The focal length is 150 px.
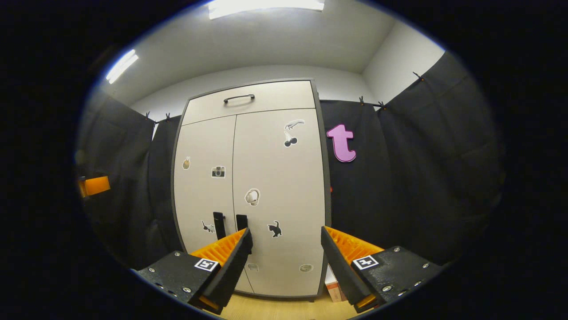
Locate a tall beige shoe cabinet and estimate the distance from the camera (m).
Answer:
(253, 178), 0.444 m

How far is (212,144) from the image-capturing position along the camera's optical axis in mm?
451

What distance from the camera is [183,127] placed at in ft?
1.464

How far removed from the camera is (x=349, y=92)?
145.6 cm

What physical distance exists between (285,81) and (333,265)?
2.048 ft

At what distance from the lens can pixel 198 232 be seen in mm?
416

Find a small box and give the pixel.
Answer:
(333, 284)

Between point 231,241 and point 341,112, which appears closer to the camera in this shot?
point 231,241

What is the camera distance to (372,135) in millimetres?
806

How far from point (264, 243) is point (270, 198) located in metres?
0.186

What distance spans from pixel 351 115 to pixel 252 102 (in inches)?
27.23

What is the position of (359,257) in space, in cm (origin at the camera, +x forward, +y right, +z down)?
(7.2, 5.5, 7.8)

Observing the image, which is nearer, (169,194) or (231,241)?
(231,241)

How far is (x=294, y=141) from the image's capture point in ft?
1.475

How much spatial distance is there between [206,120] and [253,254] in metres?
0.585

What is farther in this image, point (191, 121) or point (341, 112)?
point (341, 112)

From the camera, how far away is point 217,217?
404 mm

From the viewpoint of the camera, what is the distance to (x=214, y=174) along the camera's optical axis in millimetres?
441

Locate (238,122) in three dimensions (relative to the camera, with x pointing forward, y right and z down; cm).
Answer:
(46.3, -16.2, -16.5)

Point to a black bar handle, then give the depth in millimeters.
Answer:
(239, 97), 471 millimeters
